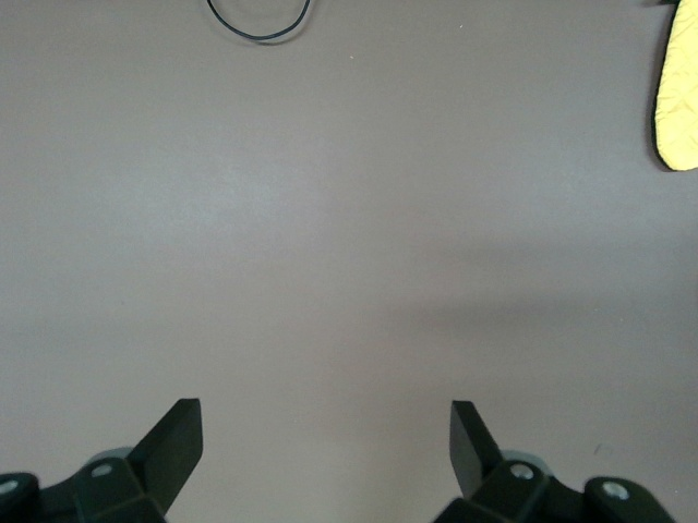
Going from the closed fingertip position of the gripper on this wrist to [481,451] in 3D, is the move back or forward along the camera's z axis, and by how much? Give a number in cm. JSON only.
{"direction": "back", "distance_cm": 4.8}

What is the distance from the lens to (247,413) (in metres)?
0.639

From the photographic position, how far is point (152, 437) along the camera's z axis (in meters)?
0.121

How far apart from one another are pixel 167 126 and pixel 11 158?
0.769ft

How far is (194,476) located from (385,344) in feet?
1.194

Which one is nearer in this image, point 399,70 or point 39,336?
point 399,70

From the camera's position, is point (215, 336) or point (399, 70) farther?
point (215, 336)

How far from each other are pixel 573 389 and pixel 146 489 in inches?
25.62

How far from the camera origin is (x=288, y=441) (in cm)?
64.3

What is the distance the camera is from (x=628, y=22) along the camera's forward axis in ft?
1.872

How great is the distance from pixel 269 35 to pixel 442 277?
0.416 meters

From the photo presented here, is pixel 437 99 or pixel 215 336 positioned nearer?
pixel 437 99

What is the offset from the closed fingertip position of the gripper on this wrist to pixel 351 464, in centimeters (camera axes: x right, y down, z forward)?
(0.9, 24.2, 48.0)

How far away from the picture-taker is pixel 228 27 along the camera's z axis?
0.583m

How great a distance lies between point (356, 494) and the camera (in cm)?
64.9

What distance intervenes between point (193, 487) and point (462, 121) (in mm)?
684

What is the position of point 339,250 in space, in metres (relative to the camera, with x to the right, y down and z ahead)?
(-0.018, -0.023, 0.610)

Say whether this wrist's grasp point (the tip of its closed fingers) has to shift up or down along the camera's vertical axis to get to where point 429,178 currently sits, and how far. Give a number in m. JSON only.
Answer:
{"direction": "up", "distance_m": 0.187}

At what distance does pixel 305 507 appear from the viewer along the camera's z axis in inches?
25.73

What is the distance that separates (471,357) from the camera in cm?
62.3

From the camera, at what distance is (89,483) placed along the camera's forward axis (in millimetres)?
101

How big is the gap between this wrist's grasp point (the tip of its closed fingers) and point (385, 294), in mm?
455

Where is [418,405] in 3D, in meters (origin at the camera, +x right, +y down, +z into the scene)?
(0.099, 0.210, 0.632)

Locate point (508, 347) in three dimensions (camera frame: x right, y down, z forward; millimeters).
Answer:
(230, 119, 621)

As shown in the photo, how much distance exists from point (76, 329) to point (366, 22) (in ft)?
2.019
